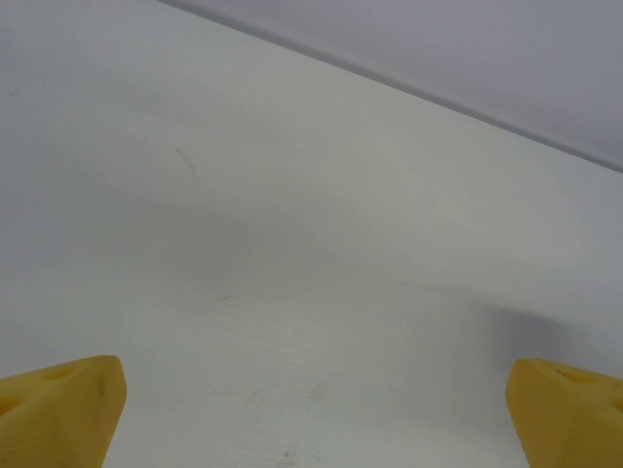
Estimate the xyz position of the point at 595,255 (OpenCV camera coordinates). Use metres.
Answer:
(0.350, 0.027, 0.460)

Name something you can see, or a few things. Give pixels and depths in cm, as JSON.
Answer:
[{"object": "back wall", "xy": [467, 49], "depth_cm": 46.1}]

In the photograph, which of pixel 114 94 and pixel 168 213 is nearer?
pixel 168 213

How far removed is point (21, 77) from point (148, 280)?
0.216 metres

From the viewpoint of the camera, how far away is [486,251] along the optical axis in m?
0.405

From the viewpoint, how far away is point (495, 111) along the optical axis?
1.753ft

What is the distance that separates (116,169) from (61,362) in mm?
153

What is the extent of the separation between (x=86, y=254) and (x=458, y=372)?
314 mm

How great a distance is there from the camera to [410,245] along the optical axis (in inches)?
14.84

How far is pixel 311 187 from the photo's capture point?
1.212 ft

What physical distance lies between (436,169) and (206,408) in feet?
1.126

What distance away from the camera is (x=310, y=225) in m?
0.349

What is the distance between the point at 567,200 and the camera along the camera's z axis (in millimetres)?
493

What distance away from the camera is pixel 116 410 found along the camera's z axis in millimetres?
92

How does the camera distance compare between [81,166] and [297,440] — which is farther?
[81,166]

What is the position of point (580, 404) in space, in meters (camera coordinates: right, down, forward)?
(0.049, 0.031, 0.068)

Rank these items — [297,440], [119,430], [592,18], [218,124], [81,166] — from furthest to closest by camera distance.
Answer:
[592,18]
[218,124]
[81,166]
[297,440]
[119,430]

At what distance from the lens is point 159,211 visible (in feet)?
1.013
